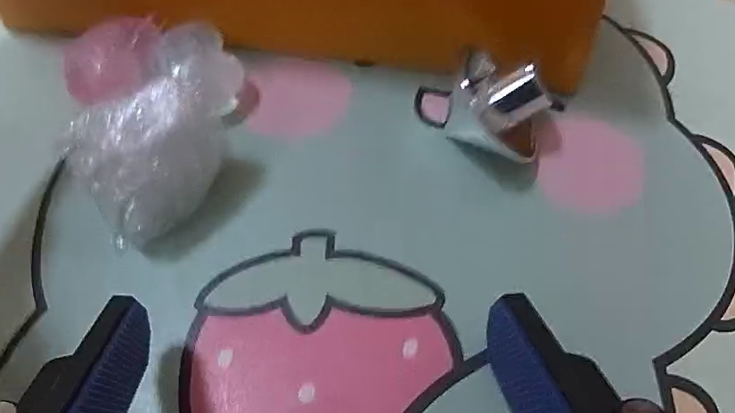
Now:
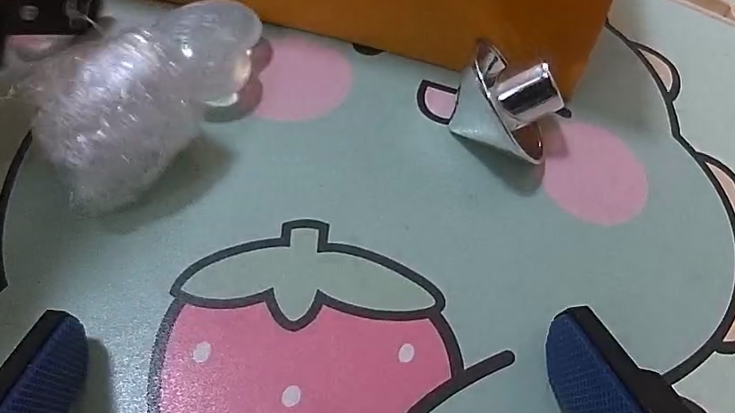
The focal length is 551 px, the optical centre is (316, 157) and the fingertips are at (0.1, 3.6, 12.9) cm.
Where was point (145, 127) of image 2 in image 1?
[164, 160]
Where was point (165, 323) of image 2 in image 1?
[191, 333]
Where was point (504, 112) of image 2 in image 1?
[494, 114]
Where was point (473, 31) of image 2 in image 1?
[461, 39]
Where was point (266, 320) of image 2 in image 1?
[282, 325]
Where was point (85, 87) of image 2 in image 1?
[107, 138]
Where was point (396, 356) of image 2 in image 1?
[400, 351]
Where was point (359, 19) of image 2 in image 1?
[353, 38]
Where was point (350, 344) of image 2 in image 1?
[358, 342]
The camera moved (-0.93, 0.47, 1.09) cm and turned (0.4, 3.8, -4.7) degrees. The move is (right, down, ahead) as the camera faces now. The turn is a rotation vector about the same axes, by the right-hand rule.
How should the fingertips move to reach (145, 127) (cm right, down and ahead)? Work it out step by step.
Same point in image 1: (164, 160)
Lens distortion: small
Corrected for the turn = (164, 160) rotated by (-0.4, -3.8, 4.7) degrees = (124, 150)
Parallax in y = 150 - 127 = 23 px
Pixels from centre = 150 - 157 = -7 px
Depth = (focal length × move down - pixels from centre × move ahead) / parallax = (551 × 0.47 - (-7) × 1.09) / 23 = (258.97 - (-7.63)) / 23 = 266.6 / 23 = 11.6 cm
Right of the camera = (x - centre x) × depth / focal length = (145 - 316) × 11.6 / 551 = -3.6 cm
Down from the camera = (y - centre y) × depth / focal length = (127 - 157) × 11.6 / 551 = -0.6 cm
From the fingertips = (right, down, depth) - fingertips = (-3.6, -0.6, 11.6) - (0.1, 3.6, 12.9) = (-3.7, -4.2, -1.3) cm
Would closing now pinch that exact spot? no
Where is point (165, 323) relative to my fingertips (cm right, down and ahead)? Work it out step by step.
Same point in image 1: (191, 333)
Lens distortion: small
Corrected for the turn = (191, 333) rotated by (-0.4, -3.8, 4.7) degrees = (137, 328)
Parallax in x = 137 - 165 = -28 px
Pixels from centre = 137 - 316 = -179 px
Depth = (focal length × move right - pixels from centre × move ahead) / parallax = (551 × (-0.93) - (-179) × 1.09) / (-28) = (-512.43 - (-195.11)) / (-28) = -317.32 / (-28) = 11.3 cm
Right of the camera ≈ -3.3 cm
Down from the camera ≈ 3.6 cm
From the fingertips = (right, down, depth) - fingertips = (-3.3, 3.6, 11.3) - (0.1, 3.6, 12.9) = (-3.4, 0.0, -1.6) cm
Would closing now pinch that exact spot? maybe
